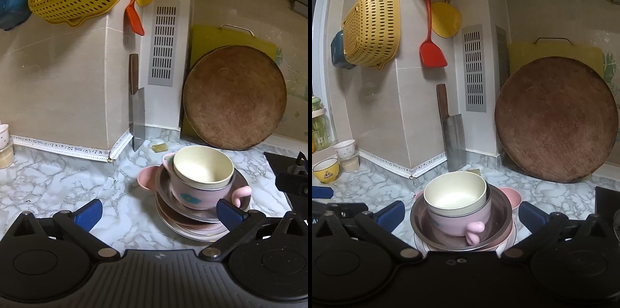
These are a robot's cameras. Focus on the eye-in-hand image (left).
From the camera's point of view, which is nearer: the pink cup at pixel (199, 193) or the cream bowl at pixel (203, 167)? The pink cup is in front.
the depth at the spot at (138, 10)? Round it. It's 39 centimeters away.
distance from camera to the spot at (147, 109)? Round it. It's about 60 centimeters away.
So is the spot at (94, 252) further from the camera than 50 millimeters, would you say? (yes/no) yes
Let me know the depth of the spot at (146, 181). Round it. 37 centimeters from the camera.
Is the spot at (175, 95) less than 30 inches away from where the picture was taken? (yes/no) yes
